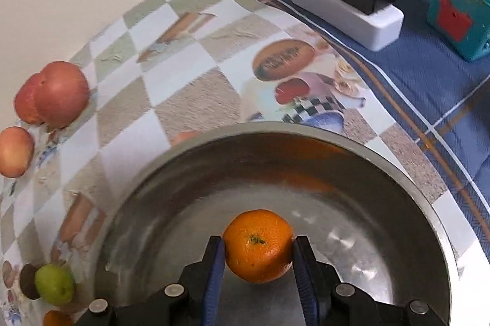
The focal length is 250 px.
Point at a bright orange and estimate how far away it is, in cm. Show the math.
Location: (257, 246)
Edges: (255, 210), (264, 283)
Apparent size = sqrt((264 - 255)**2 + (283 - 210)**2) = 74 px
Physical size ~ 4.0 cm
Depth = focal length * physical size / apparent size = 250 * 4.0 / 74 = 13.5 cm
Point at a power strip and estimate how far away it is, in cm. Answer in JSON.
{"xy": [348, 8], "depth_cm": 17.3}
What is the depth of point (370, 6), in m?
0.156
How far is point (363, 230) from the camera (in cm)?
14.4
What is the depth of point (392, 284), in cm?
13.1
